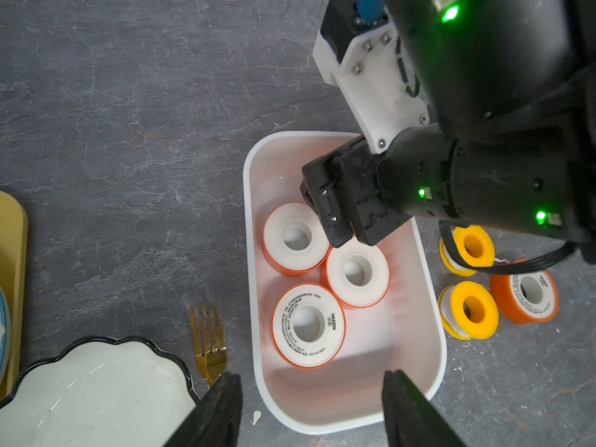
tip-to-white dish located at (96, 407) offset = Left 171 millimetres, down 128 millimetres, forward 70 millimetres.
lateral correction for the gold fork = Left.
the labelled roll located at (307, 322) camera depth = 257 millimetres.
the gold fork forward offset from fingertips along the gripper's axis = 112 millimetres.
the labelled roll located at (307, 322) side-to-side offset from the fingertips = Left 4 millimetres.
